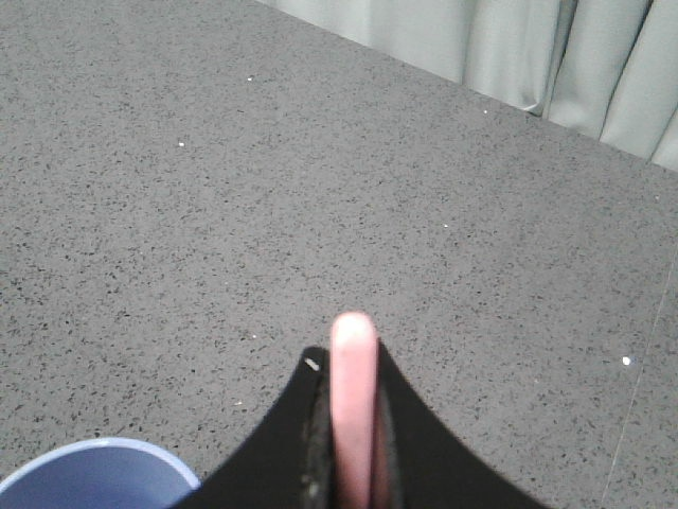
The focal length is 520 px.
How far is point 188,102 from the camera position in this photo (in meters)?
0.49

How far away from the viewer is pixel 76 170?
16.19 inches

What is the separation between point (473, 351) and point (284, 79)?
0.34 meters

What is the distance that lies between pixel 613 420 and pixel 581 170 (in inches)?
9.54

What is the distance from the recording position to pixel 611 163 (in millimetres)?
484

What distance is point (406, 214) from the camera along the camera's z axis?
41.3 centimetres

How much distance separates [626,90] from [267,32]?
0.37 meters

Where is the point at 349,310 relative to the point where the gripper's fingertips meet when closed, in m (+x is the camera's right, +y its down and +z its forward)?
(0.006, 0.013, 0.229)

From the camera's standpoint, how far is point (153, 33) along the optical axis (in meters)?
0.57

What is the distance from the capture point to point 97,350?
1.013 ft

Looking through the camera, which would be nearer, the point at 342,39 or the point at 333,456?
the point at 333,456

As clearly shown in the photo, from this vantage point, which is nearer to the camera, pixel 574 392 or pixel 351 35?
pixel 574 392

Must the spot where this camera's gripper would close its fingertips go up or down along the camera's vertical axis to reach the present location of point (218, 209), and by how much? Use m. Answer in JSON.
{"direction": "up", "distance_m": 0.057}

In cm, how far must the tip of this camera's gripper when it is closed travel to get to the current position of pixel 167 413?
20.5

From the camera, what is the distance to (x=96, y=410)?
11.21 inches

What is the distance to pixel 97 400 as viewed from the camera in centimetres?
28.8

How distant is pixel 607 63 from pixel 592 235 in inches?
6.34

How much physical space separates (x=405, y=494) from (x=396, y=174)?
396mm

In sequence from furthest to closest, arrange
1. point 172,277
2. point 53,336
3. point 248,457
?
point 172,277 → point 53,336 → point 248,457

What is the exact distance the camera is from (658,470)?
29.2 centimetres

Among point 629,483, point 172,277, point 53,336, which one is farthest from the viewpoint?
point 172,277

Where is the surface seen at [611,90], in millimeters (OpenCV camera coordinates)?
(250, -137, 477)

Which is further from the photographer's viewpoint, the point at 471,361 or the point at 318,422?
the point at 471,361

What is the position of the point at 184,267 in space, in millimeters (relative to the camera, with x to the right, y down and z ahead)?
(-103, 17, 356)

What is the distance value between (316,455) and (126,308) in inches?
11.34

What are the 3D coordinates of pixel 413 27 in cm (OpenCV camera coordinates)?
(8.2, -22.5, 55.0)

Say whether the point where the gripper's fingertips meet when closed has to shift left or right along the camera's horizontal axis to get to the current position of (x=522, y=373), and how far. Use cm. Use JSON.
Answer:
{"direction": "right", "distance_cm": 11.3}
